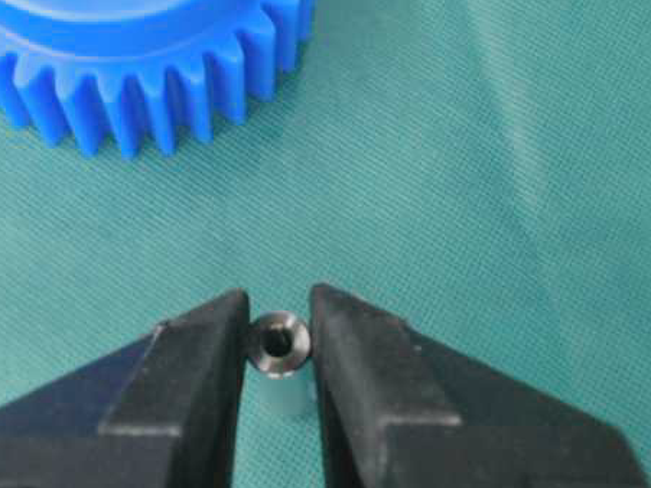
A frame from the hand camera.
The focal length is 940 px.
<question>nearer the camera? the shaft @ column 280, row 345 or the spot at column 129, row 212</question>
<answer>shaft @ column 280, row 345</answer>
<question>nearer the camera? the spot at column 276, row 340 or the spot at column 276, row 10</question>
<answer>spot at column 276, row 340</answer>
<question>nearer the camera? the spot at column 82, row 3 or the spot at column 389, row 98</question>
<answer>spot at column 82, row 3</answer>
